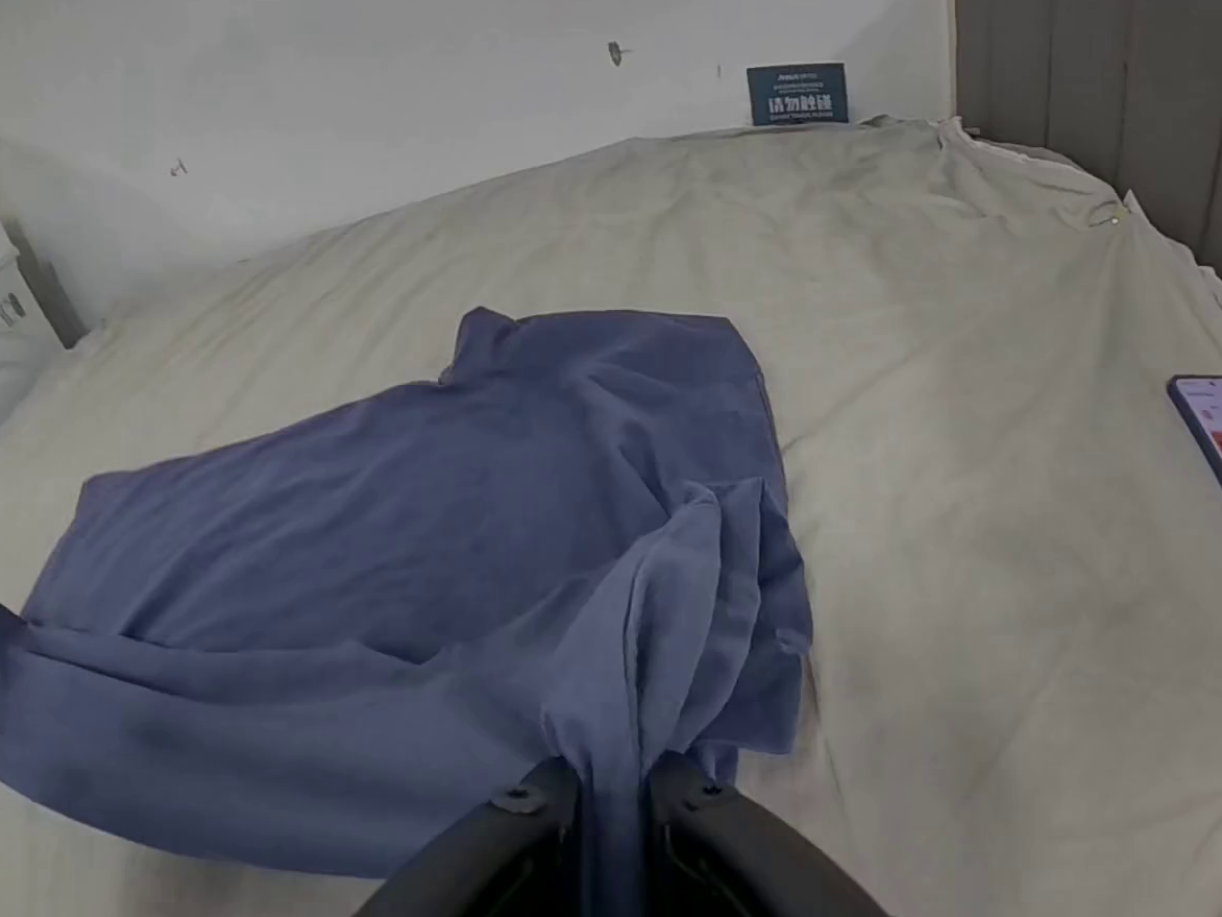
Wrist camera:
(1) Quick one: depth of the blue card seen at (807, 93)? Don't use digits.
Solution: eighty-six centimetres
